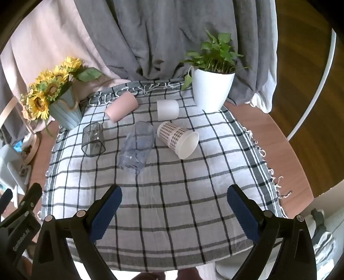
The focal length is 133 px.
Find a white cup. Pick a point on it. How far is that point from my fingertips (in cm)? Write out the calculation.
Where the fingertips would meet: pixel (174, 184), depth: about 12.9 cm
White cup: pixel (167, 110), depth: about 37.8 cm
Forward = object depth - fingertip depth = 37.8 - 12.9 = 24.9 cm
Right of the fingertips: about -1.8 cm
Down from the fingertips: about -14.7 cm
Straight-line distance = sqrt(forward^2 + right^2 + down^2) = sqrt(24.9^2 + (-1.8)^2 + (-14.7)^2) = 29.0 cm
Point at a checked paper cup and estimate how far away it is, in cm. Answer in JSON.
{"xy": [178, 138], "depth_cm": 29.6}
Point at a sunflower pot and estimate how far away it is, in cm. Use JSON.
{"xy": [64, 110], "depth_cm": 34.5}
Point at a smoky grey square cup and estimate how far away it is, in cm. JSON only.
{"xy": [93, 138], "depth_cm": 38.5}
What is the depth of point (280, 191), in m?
0.266
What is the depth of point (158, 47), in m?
0.353
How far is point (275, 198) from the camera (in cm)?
25.1
